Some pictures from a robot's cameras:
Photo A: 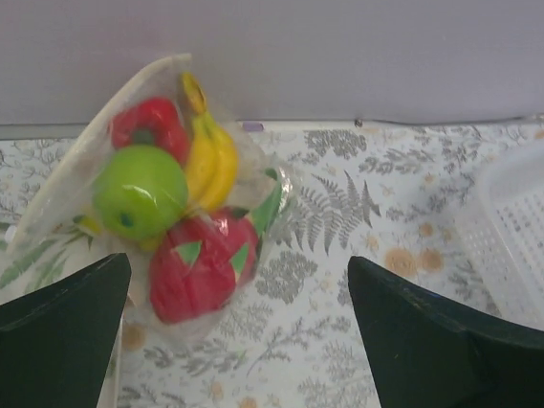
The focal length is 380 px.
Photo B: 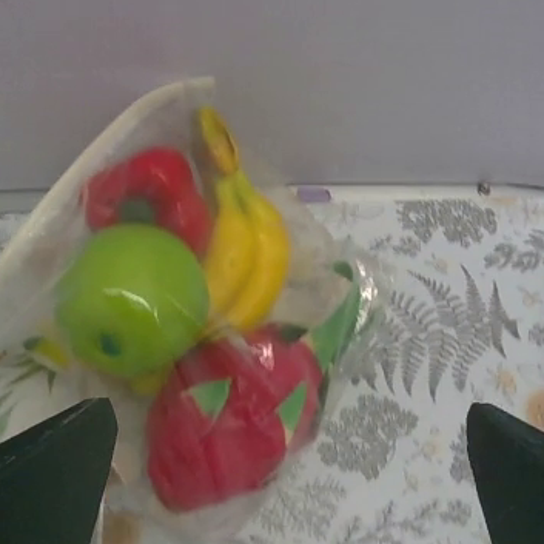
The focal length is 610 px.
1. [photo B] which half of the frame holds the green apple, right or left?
Left.
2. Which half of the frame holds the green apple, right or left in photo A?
Left.
